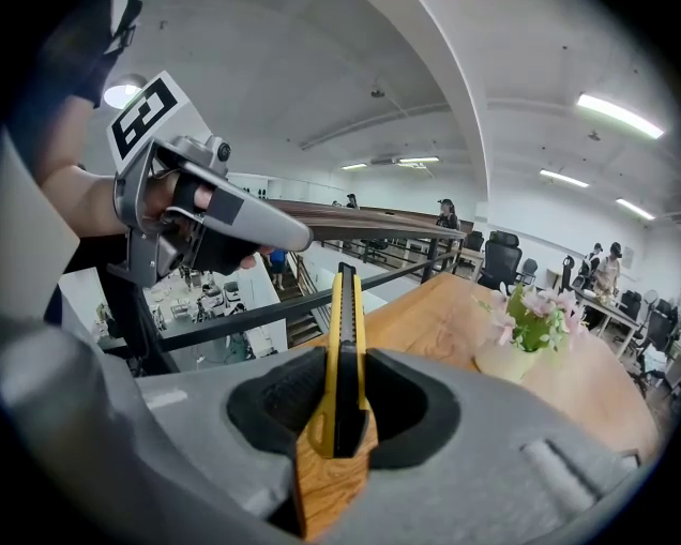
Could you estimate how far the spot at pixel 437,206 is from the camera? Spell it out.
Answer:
Sixteen feet
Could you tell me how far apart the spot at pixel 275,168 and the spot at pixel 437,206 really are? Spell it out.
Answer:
Nineteen feet
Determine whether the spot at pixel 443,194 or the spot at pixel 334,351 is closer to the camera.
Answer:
The spot at pixel 334,351
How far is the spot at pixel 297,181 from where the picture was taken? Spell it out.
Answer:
Eighteen feet
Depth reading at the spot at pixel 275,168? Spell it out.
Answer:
Sixteen feet
